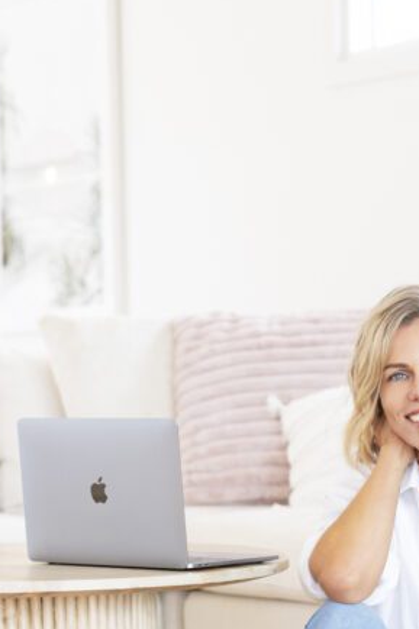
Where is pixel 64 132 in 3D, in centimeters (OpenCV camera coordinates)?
(-48, -61, 591)

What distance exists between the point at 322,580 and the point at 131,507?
30 cm

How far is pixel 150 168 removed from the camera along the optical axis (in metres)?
5.62

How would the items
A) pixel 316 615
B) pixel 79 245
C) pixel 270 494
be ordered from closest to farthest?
pixel 316 615, pixel 270 494, pixel 79 245

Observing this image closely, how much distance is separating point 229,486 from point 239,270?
126cm

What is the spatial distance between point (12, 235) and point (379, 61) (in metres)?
1.74

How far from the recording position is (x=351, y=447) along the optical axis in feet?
8.42

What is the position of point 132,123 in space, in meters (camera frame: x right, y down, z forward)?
(-0.25, -0.61, 5.69)

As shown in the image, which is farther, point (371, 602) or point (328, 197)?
point (328, 197)

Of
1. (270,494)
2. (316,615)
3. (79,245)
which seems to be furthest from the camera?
(79,245)

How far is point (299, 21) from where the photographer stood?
5158mm

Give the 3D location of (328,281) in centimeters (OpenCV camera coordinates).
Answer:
(34, -9, 503)

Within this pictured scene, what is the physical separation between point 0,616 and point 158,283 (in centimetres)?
310

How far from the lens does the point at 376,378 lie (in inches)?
98.2

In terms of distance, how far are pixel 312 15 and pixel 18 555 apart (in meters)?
2.71

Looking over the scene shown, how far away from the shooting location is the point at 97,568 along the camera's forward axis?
8.39 ft

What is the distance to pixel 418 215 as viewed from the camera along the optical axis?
4791 millimetres

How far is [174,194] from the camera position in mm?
5537

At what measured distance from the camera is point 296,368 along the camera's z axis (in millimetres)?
4197

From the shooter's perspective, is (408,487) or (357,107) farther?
(357,107)

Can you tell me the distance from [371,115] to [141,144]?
0.99 m

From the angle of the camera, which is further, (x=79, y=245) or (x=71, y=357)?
(x=79, y=245)

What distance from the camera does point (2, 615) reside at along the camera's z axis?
251cm
